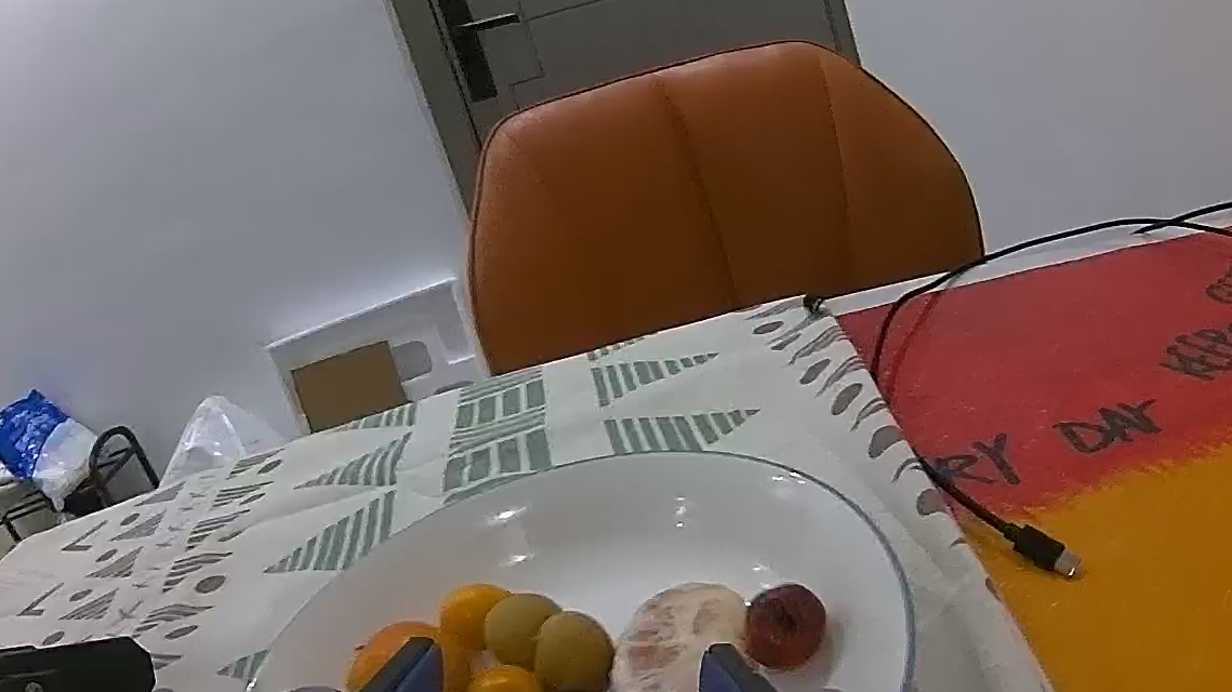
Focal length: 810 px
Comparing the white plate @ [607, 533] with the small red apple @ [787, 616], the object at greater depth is the white plate.
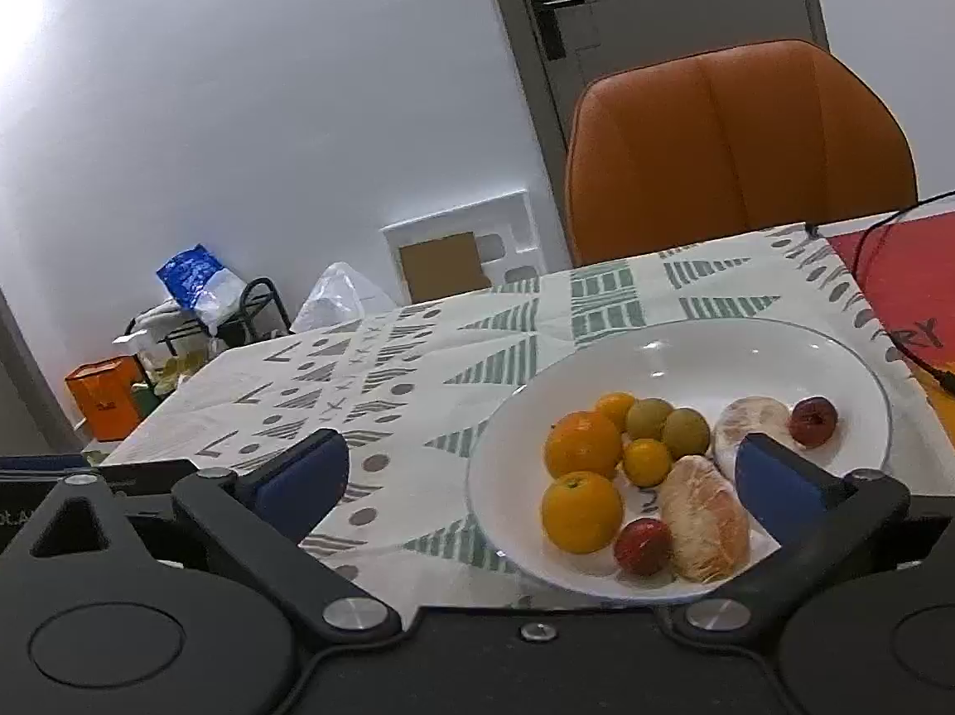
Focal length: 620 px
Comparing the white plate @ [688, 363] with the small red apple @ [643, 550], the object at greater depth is the white plate.
